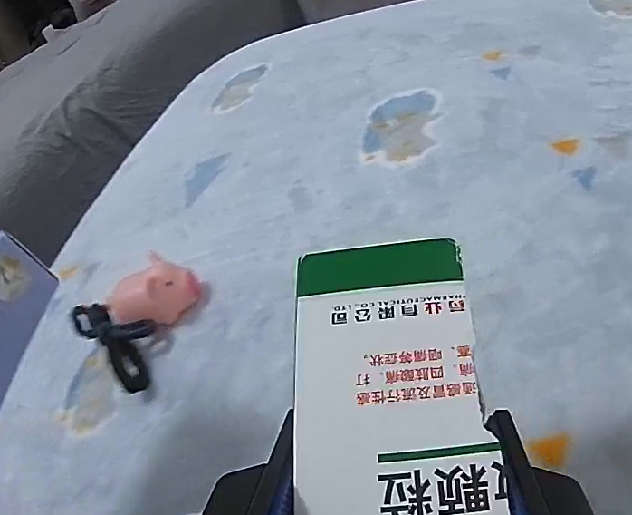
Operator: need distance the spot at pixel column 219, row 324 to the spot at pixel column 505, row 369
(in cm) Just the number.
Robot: 14.4
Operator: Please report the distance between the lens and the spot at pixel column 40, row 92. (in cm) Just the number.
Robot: 84.5
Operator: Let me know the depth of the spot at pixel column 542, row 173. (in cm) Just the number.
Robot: 26.3
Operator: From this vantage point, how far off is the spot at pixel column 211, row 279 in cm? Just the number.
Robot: 30.5
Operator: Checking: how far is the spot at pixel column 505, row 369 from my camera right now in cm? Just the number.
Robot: 19.5
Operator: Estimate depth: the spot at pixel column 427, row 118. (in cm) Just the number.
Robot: 33.9
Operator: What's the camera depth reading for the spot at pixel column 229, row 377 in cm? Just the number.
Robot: 24.8
